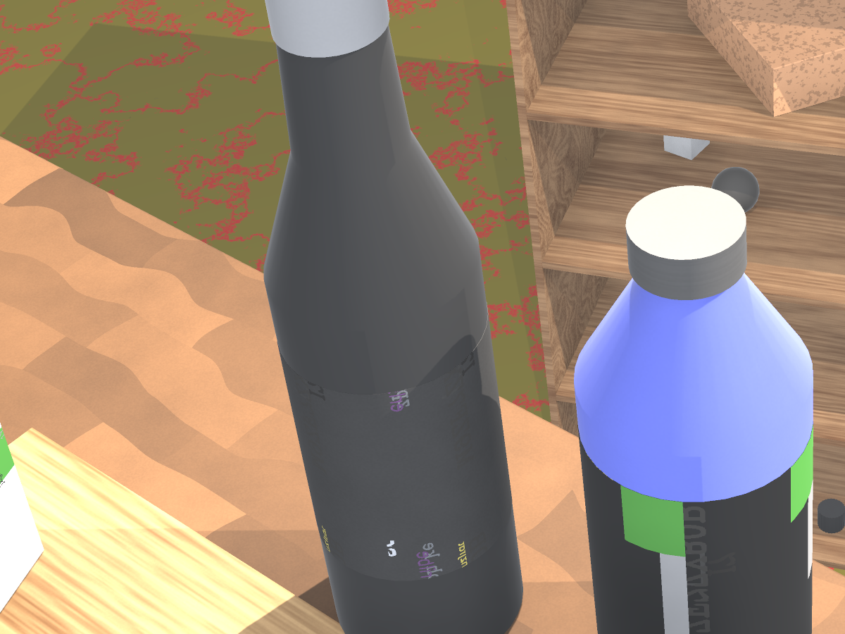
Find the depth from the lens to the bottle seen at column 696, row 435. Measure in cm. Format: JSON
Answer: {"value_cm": 52.1}
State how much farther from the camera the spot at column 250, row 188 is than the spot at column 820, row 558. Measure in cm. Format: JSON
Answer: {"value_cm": 53.7}
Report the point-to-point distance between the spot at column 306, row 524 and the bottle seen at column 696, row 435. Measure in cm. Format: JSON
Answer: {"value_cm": 20.0}
